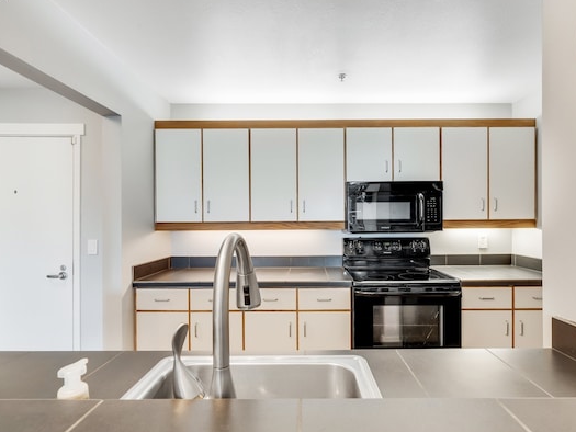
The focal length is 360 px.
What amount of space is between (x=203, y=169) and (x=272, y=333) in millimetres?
1498

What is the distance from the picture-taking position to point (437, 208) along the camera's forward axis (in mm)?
2952

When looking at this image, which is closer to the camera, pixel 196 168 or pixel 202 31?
pixel 202 31

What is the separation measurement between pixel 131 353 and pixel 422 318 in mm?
2166

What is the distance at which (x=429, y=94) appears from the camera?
3.11 m

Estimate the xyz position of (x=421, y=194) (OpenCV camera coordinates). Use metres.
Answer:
(1.12, -0.18, 2.95)

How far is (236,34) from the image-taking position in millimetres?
2142

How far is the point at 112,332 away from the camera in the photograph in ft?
8.75

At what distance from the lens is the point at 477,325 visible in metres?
2.69

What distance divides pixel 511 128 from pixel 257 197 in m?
2.27

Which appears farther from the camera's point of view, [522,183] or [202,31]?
[522,183]

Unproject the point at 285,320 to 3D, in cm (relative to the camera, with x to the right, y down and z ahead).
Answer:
(-1, 81, 277)

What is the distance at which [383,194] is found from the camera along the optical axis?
2970mm

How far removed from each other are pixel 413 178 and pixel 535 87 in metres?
1.24

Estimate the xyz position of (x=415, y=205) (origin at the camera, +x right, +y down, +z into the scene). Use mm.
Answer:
(1075, -87, 2965)

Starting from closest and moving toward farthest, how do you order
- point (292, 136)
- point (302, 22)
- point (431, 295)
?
point (302, 22), point (431, 295), point (292, 136)

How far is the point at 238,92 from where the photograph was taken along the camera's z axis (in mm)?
3114

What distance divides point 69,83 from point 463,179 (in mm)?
2914

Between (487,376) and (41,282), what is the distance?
3.26 m

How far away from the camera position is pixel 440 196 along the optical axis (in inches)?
116

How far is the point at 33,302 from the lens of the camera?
9.80 feet

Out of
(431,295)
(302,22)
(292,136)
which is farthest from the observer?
(292,136)

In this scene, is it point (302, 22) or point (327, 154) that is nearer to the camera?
point (302, 22)
